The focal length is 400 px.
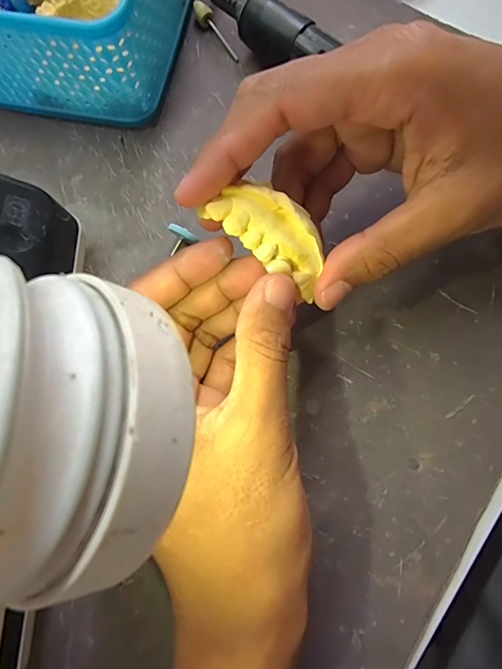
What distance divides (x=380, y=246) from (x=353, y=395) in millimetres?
80

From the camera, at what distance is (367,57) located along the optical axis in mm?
113

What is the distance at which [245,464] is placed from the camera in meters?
0.122

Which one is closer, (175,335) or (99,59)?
(175,335)

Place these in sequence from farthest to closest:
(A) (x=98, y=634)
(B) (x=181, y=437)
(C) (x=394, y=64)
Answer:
(A) (x=98, y=634) → (C) (x=394, y=64) → (B) (x=181, y=437)

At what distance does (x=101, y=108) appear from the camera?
0.213m

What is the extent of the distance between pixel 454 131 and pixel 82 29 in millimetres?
157

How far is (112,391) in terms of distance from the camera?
62 millimetres

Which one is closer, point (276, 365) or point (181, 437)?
point (181, 437)

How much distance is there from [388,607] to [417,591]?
0.048 ft

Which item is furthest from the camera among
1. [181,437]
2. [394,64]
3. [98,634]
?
[98,634]

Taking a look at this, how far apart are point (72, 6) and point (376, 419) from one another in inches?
10.44

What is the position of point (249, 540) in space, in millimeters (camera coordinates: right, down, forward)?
(0, 59, 117)

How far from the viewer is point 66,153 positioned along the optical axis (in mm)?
223

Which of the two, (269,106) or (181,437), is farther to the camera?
(269,106)

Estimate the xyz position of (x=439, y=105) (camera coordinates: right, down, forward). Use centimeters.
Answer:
(5.7, -7.0, 11.8)

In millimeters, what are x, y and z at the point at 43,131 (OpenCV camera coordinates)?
(-121, -119, 226)

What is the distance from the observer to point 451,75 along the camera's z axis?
113 mm

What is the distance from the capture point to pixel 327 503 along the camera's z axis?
0.184m

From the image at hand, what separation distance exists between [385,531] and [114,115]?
252 mm

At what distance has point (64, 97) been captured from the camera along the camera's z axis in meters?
0.210

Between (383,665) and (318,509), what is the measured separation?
0.213 ft

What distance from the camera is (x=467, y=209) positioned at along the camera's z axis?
134 millimetres
